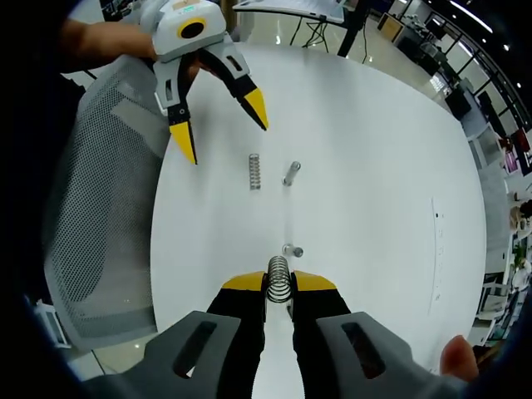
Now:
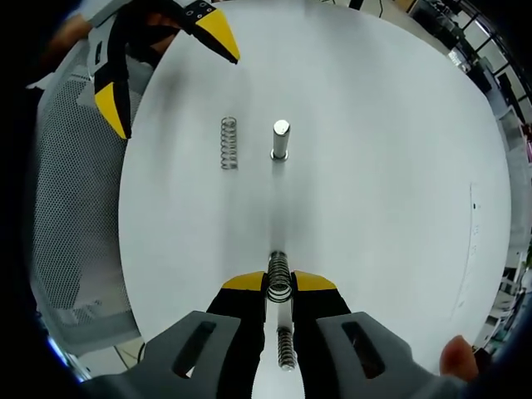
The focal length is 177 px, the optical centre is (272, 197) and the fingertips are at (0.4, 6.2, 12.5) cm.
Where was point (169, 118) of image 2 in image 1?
[203, 147]
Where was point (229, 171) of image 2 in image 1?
[254, 191]
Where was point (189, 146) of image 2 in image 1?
[224, 171]
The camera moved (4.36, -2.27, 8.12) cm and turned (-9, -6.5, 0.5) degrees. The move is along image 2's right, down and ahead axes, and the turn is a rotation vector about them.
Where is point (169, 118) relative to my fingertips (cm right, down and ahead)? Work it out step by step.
In image 1: (203, 147)
Lens distortion: too large to triangulate
Depth ≈ 17.0 cm
Right of the camera ≈ -12.2 cm
Down from the camera ≈ -9.5 cm
From the fingertips = (right, down, depth) − fingertips = (-12.2, -9.5, 17.0) − (0.4, 6.2, 12.5) = (-12.6, -15.7, 4.5) cm
Between the fingers? no
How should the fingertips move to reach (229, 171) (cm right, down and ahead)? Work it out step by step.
In image 1: (254, 191)
Lens distortion: small
Corrected for the turn = (254, 191) rotated by (9, 6.5, -0.5) degrees = (274, 163)
Parallax in x = 274 − 229 = 45 px
Pixels from centre = 274 − 272 = 2 px
Depth = (focal length × move right − pixels from centre × move ahead) / parallax = (177 × 4.36 − 2 × 8.12) / 45 = (771.72 − 16.24) / 45 = 755.48 / 45 = 16.8 cm
Right of the camera = (x − centre x) × depth / focal length = (229 − 272) × 16.8 / 177 = -4.1 cm
Down from the camera = (y − centre y) × depth / focal length = (171 − 197) × 16.8 / 177 = -2.5 cm
From the fingertips = (right, down, depth) − fingertips = (-4.1, -2.5, 16.8) − (0.4, 6.2, 12.5) = (-4.5, -8.7, 4.3) cm
Between the fingers? no
